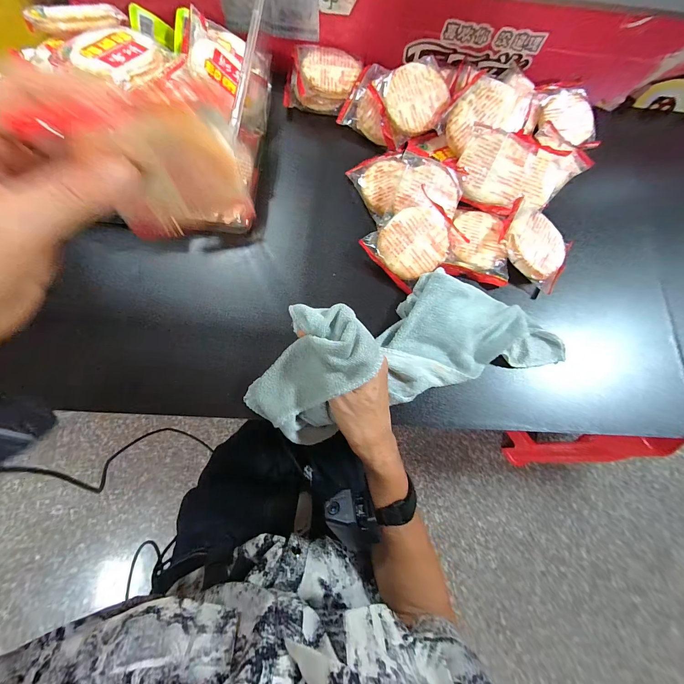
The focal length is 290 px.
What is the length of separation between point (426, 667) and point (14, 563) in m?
1.23

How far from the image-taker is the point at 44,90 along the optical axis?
125mm

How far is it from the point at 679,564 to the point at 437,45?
1.74 meters

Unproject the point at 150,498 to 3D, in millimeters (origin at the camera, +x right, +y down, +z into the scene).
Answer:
(-598, 489, 918)

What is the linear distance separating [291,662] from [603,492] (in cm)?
135.6

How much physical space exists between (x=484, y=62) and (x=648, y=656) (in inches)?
66.46

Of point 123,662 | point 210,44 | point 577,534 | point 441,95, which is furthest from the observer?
point 577,534

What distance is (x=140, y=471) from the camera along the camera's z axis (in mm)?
939

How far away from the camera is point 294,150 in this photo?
0.41m

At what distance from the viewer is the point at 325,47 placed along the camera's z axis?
40.6 cm

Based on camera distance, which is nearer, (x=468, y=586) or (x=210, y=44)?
(x=210, y=44)

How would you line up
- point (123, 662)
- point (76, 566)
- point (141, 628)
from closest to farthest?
point (123, 662) < point (141, 628) < point (76, 566)

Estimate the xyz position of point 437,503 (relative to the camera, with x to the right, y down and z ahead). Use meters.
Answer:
(0.324, 0.545, 0.992)

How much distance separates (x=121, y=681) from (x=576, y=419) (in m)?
0.76

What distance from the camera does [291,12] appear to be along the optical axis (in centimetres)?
38.2

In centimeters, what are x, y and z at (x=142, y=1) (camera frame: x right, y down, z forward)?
(-25.5, -43.6, 37.7)

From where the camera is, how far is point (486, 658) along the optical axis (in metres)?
0.90

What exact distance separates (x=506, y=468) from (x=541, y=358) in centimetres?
89.0

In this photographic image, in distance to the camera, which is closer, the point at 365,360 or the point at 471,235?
the point at 365,360

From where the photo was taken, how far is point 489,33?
0.39 meters

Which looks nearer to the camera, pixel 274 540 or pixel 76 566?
pixel 274 540

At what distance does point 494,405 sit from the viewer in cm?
85.8

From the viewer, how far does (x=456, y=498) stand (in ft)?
3.29
